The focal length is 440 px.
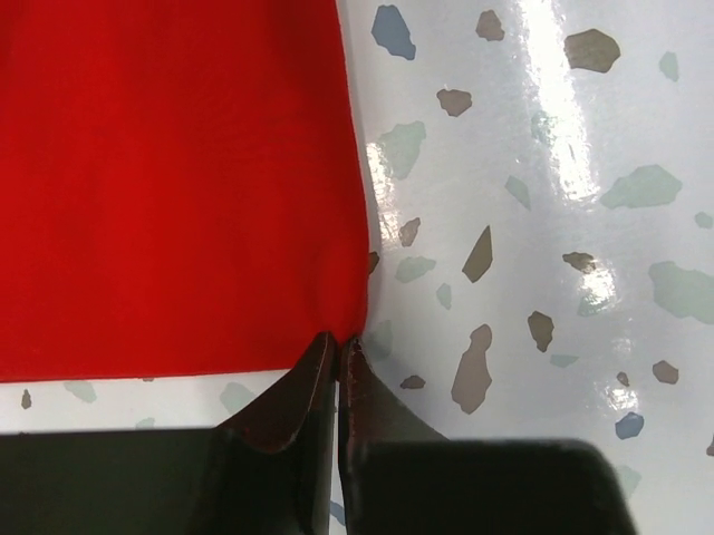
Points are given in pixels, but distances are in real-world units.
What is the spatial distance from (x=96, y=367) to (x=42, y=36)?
0.123 meters

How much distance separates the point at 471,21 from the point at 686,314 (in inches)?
4.45

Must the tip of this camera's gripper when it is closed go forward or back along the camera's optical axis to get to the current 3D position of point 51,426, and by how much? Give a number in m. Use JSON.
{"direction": "forward", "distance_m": 0.037}

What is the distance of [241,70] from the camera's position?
14.3 centimetres

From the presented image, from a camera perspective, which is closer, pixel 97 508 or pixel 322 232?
pixel 97 508

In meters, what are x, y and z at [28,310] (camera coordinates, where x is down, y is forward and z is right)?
(0.015, 0.167, -0.130)

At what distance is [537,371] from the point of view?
0.143 metres

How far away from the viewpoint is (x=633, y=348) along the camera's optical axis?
0.137 meters

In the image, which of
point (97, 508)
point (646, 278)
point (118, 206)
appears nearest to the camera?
point (97, 508)

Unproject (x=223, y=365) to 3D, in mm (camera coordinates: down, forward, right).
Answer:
(35, 160, -52)

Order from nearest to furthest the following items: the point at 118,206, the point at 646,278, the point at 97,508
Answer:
1. the point at 97,508
2. the point at 646,278
3. the point at 118,206

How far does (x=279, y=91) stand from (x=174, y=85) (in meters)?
0.037

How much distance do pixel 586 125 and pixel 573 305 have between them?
56mm

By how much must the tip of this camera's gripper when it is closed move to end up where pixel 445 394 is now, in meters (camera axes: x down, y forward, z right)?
(0.018, 0.002, 0.036)

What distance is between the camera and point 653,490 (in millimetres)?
140

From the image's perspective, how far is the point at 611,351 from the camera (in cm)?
13.8

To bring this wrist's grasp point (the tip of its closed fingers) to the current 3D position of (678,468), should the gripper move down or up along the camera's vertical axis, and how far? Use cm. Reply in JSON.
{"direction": "down", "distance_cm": 3.9}

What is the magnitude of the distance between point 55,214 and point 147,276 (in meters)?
0.042

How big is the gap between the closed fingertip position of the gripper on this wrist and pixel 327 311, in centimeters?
1.1

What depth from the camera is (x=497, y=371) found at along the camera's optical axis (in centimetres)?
14.6

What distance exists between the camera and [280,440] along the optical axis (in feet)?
0.218

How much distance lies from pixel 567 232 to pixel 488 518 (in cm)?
12.4

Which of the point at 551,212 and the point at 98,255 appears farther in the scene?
the point at 98,255

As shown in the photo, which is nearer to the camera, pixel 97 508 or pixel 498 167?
pixel 97 508

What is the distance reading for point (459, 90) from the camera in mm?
138

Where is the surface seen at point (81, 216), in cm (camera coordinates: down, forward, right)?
(-2.0, 15.7, -10.3)

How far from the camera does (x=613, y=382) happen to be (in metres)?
0.139
